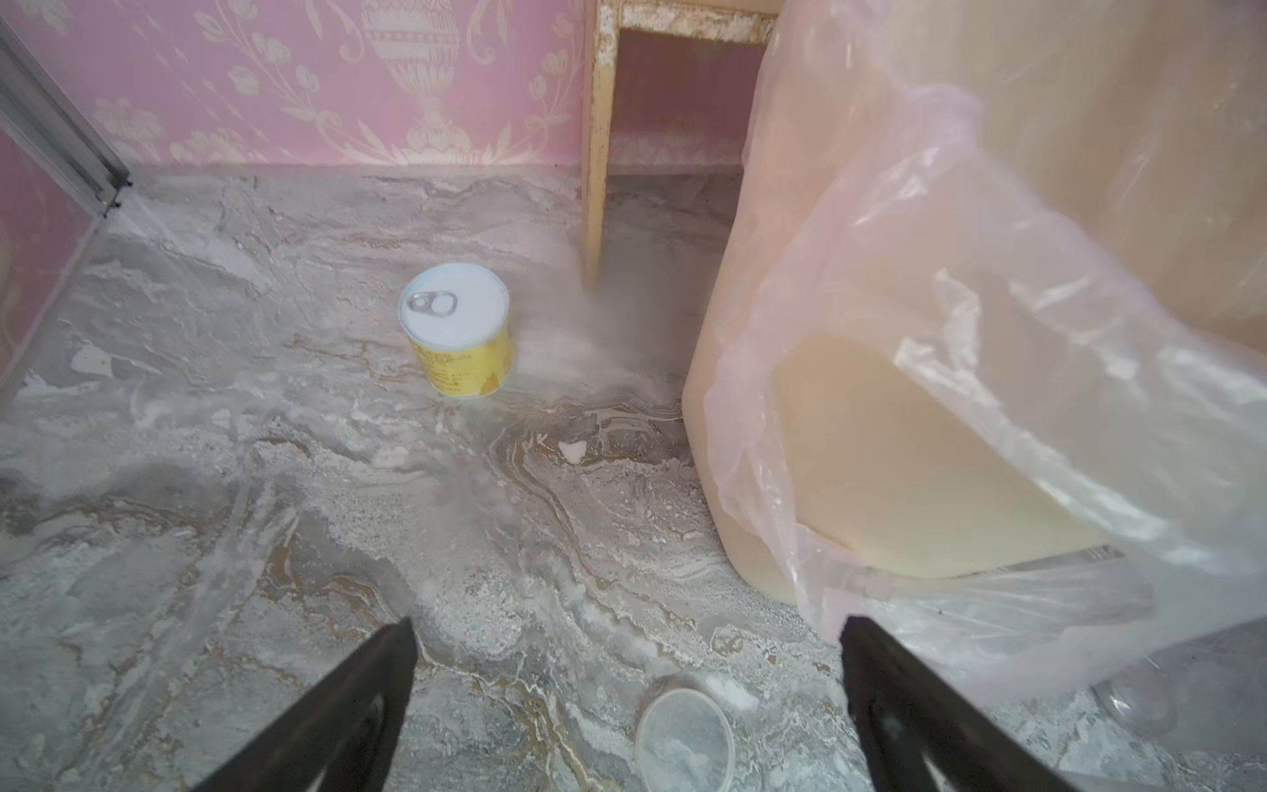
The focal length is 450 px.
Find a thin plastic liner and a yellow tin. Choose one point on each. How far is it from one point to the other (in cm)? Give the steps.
Thin plastic liner: at (1119, 405), depth ~ 7.6 cm
Yellow tin: at (455, 303), depth ~ 31.6 cm
Difference across the image ~ 21.6 cm
Depth difference = 31.6 - 7.6 = 24.0 cm
Straight-line distance = sqrt(difference across the image**2 + depth difference**2) = sqrt(21.6**2 + 24.0**2) = 32.3 cm
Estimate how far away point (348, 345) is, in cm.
35.8
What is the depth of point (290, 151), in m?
0.465
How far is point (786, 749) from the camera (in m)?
0.262
